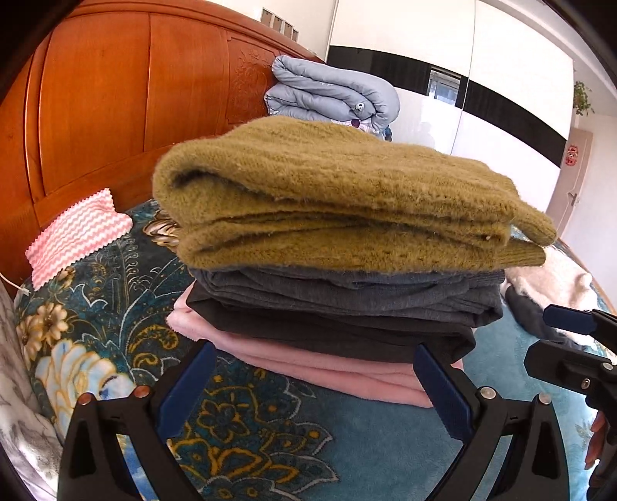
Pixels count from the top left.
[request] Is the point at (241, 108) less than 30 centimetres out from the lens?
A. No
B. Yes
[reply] A
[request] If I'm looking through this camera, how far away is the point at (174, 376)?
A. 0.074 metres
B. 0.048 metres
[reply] A
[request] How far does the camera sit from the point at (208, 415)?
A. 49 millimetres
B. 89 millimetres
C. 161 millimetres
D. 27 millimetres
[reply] C
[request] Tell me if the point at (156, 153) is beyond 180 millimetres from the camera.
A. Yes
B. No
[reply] A
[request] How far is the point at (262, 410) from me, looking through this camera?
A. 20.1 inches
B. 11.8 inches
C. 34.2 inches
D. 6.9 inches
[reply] D
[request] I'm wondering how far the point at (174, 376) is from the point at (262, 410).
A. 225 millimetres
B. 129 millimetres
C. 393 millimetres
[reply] B
